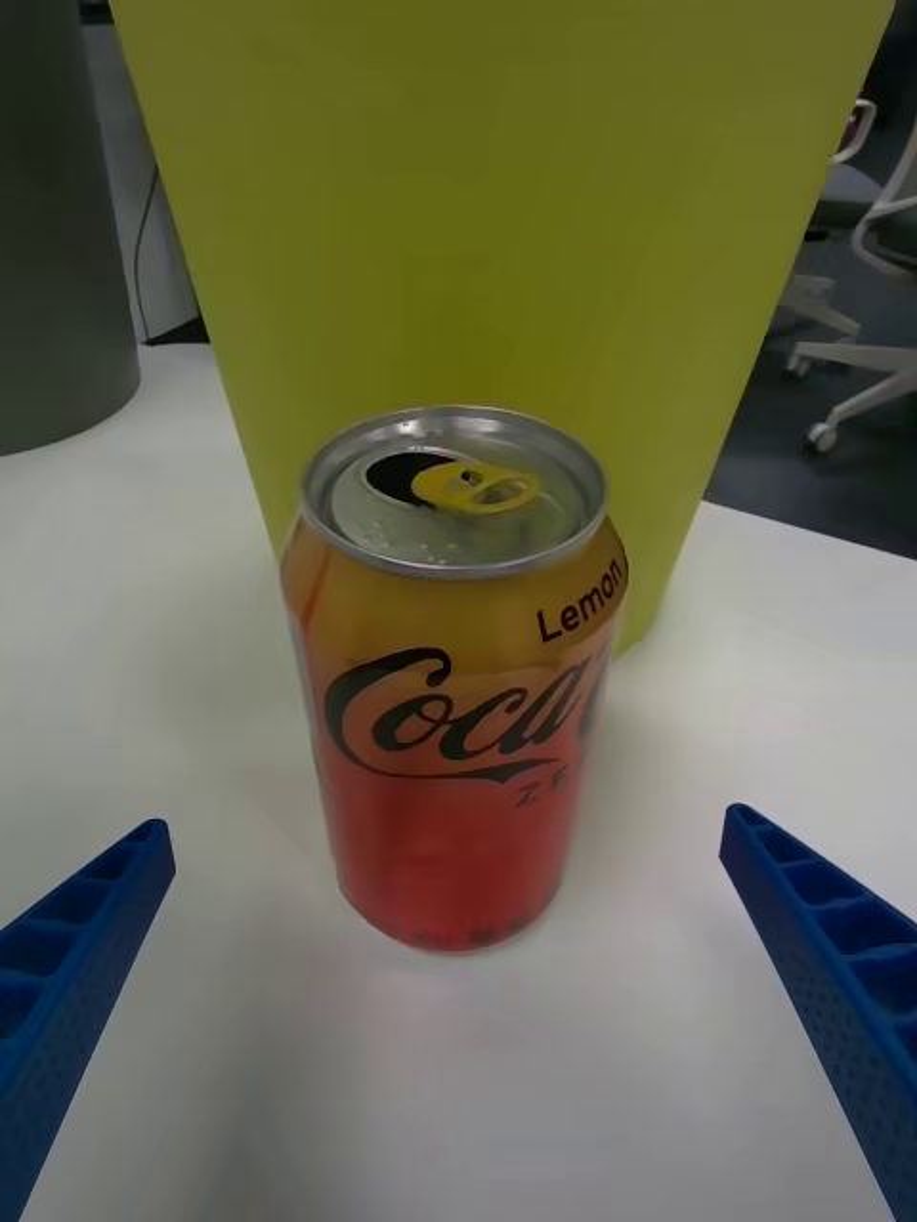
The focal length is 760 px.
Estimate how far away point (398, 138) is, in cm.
14.6
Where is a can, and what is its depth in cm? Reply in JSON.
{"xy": [453, 621], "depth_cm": 11.4}
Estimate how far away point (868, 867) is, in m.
0.20
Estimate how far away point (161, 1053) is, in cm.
16.7
